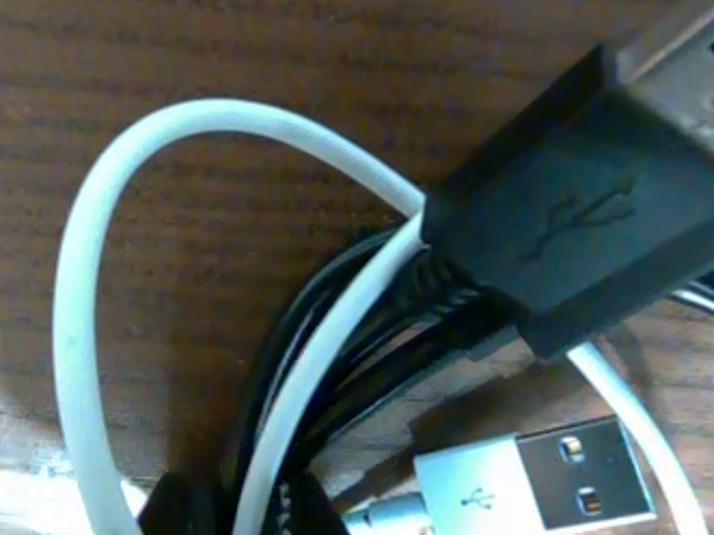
Looking through the camera, the larger black plug at (669,115) is about 65 millimetres away.
Of pixel (102,195) and the silver-tipped plug at (529,492), the one nearer the lens is pixel (102,195).
The range from the camera to pixel (115,374) is 87 millimetres.
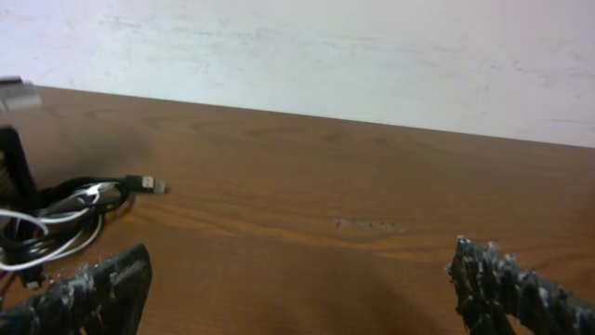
Looking through the camera, the small plug at (147,182) is about 368 millimetres away.
Of pixel (485,281) and pixel (113,87), the one nearer the lens is pixel (485,281).
The range from the camera to pixel (571,219) is 390 millimetres.
